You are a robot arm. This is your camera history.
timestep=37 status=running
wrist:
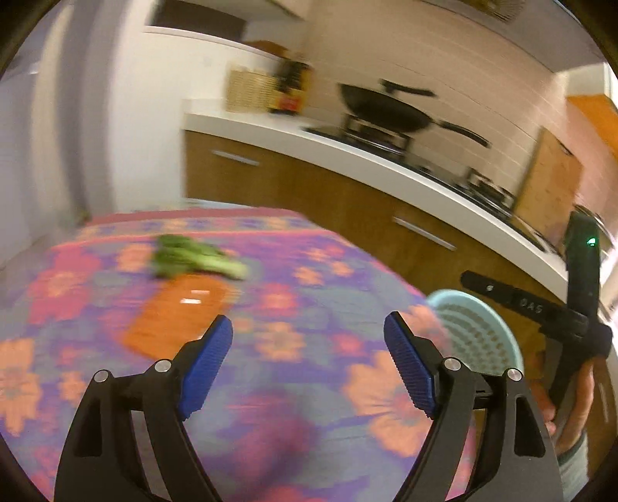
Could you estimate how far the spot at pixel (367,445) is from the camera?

143 mm

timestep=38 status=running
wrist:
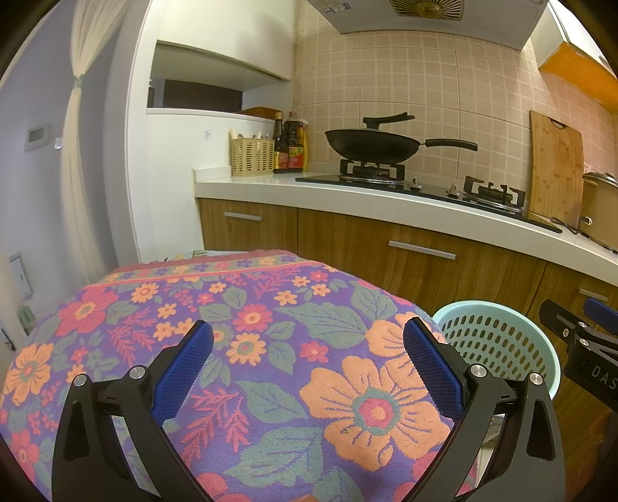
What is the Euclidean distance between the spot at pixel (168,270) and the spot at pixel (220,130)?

605 mm

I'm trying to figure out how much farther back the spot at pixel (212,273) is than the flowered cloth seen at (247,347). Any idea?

136 mm

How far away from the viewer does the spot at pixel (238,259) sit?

409 mm

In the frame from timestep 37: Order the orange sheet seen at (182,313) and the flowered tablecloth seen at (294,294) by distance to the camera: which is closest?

the orange sheet

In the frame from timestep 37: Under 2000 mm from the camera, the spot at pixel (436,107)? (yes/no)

yes

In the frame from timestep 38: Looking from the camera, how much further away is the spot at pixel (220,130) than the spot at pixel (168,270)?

367 mm

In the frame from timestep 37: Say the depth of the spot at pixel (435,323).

269 mm

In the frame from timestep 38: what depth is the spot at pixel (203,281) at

336 mm

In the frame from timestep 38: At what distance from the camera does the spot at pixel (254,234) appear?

656 mm

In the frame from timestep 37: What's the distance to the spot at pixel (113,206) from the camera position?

451 mm

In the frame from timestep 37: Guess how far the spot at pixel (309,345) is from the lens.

212 mm

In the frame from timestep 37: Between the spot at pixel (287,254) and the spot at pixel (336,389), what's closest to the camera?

the spot at pixel (336,389)

